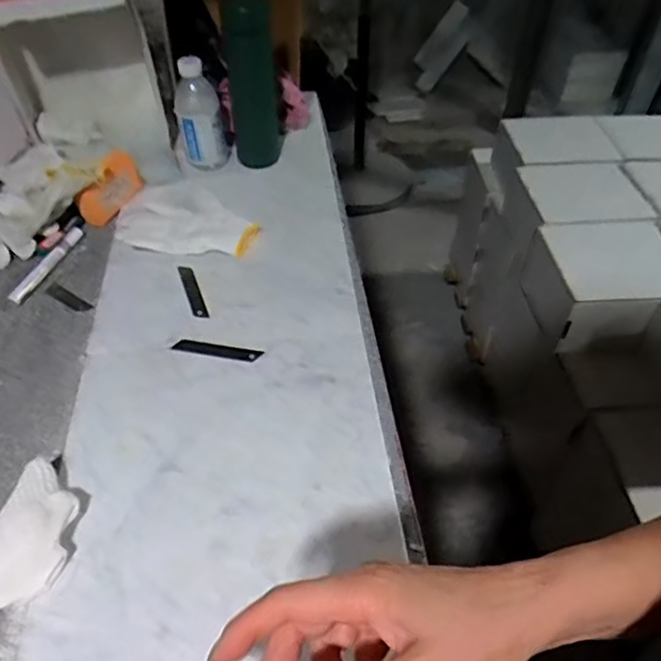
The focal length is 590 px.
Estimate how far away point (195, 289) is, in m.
0.712
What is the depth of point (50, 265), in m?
0.743
